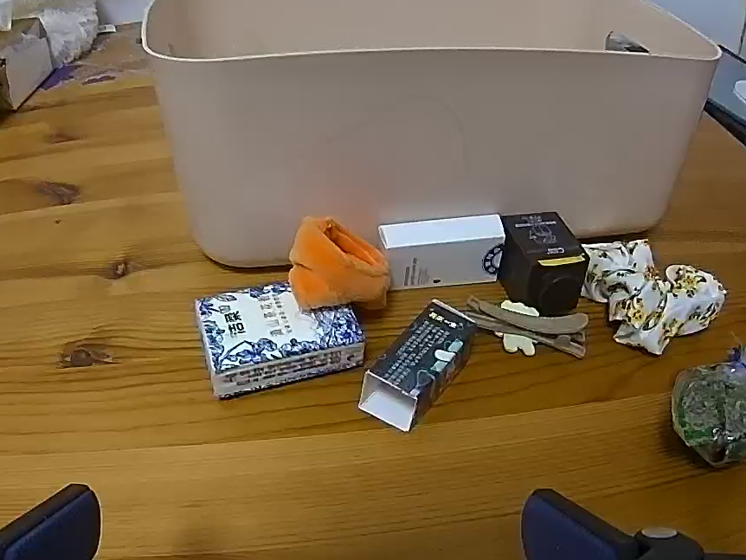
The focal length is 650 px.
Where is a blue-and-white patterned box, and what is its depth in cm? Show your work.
Location: (261, 340)
Endpoints: (204, 350), (354, 314)
Span in pixels = sqrt((354 - 204)^2 + (350 - 314)^2) = 154 px
Physical span: about 6.4 cm
Depth = focal length * physical span / span in pixels = 650 * 6.4 / 154 = 27.0 cm
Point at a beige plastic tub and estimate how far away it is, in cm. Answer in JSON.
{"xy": [367, 94], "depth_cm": 25.2}
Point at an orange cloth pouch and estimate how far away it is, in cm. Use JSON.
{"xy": [338, 267], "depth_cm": 25.7}
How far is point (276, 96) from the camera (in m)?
0.249
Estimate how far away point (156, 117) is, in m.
0.480
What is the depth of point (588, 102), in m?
0.265
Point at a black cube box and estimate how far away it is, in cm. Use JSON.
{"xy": [540, 262], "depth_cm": 28.0}
